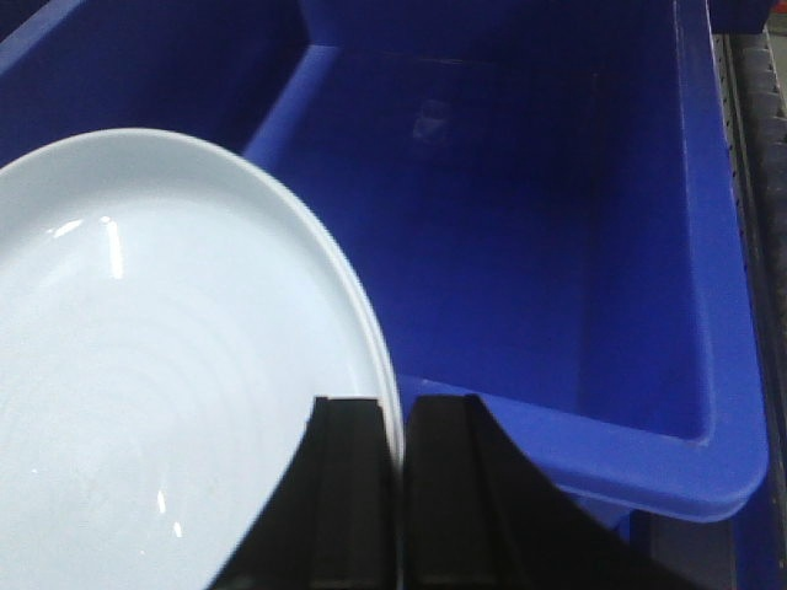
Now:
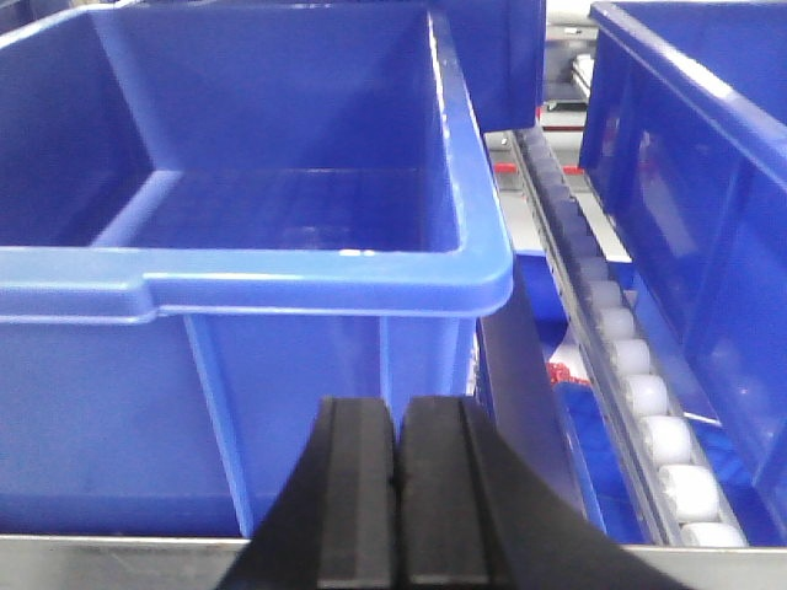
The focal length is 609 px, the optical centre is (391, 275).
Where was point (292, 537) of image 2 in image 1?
on the gripper
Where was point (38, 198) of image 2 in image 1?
[203, 93]
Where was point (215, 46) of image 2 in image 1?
out of view
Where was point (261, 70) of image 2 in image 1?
out of view
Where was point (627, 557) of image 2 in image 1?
on the gripper
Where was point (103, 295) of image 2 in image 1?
hidden
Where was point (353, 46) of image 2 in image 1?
out of view
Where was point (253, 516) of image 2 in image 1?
hidden
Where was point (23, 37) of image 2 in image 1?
out of view
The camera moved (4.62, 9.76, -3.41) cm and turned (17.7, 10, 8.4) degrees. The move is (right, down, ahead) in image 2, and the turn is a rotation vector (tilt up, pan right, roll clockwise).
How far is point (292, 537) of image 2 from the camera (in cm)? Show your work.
In image 1: it moves with the camera, so can't triangulate
Estimated depth ~ 7.6 cm
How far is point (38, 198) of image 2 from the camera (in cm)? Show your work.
In image 1: (203, 93)
Lens distortion: small
Corrected for the turn = (203, 93) rotated by (-17.7, -10, -8.4) degrees = (76, 318)
Disparity in y = 318 - 198 = 120 px
Pixels from centre = 318 - 275 = 43 px
Depth = (focal length * move down - pixels from centre * move ahead) / disparity = (609 * 9.76 - 43 * (-3.41)) / 120 = (5943.84 - (-146.63)) / 120 = 6090.47 / 120 = 50.8 cm
